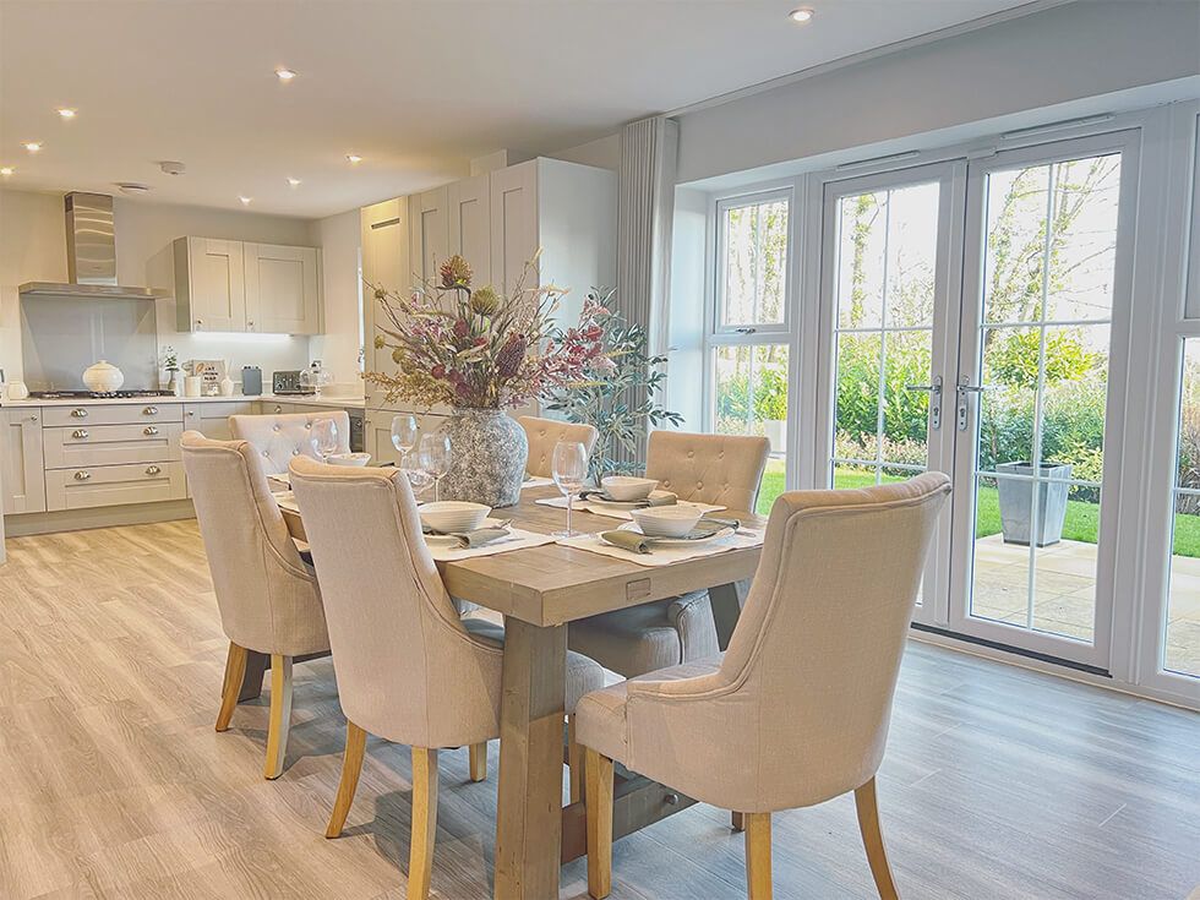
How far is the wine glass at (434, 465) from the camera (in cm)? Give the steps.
Endpoints: (433, 432), (438, 501)
True size ≈ 19.4 cm
Size in the image = sqrt((438 - 433)^2 + (501 - 432)^2) = 69 px
Focal length ≈ 880 px
Depth = focal length * true size / size in the image = 880 * 19.4 / 69 = 247.4 cm
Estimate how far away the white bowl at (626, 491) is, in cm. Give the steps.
Endpoints: (600, 485), (656, 488)
True size ≈ 17.0 cm
Size in the image = sqrt((656 - 600)^2 + (488 - 485)^2) = 56 px
Depth = focal length * true size / size in the image = 880 * 17.0 / 56 = 267.1 cm
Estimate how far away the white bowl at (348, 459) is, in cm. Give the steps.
Endpoints: (325, 458), (371, 458)
True size ≈ 14.7 cm
Size in the image = 371 - 325 = 46 px
Depth = focal length * true size / size in the image = 880 * 14.7 / 46 = 281.2 cm
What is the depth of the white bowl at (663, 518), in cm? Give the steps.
Endpoints: (632, 519), (704, 511)
True size ≈ 17.2 cm
Size in the image = sqrt((704 - 632)^2 + (519 - 511)^2) = 72 px
Depth = focal length * true size / size in the image = 880 * 17.2 / 72 = 210.2 cm
